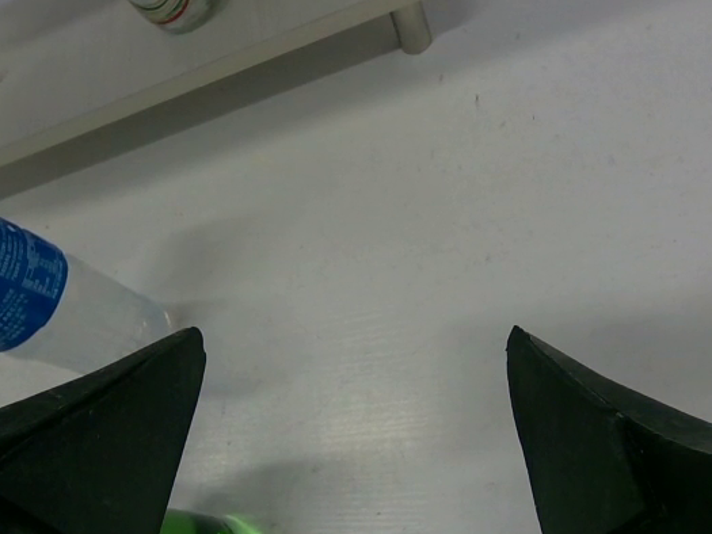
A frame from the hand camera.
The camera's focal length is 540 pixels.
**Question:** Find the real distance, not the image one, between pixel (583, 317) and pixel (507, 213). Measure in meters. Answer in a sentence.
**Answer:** A straight line from pixel (583, 317) to pixel (507, 213) would be 0.080m long.

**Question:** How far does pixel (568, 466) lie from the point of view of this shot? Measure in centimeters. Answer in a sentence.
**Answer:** From the viewpoint of this photo, pixel (568, 466) is 9.8cm away.

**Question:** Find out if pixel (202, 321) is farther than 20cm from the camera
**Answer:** yes

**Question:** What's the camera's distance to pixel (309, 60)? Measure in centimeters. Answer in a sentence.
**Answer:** From the viewpoint of this photo, pixel (309, 60) is 44.4cm away.

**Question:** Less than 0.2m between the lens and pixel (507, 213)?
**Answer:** no

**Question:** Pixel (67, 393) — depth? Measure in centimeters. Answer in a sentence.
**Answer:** Looking through the camera, pixel (67, 393) is about 9.7cm away.

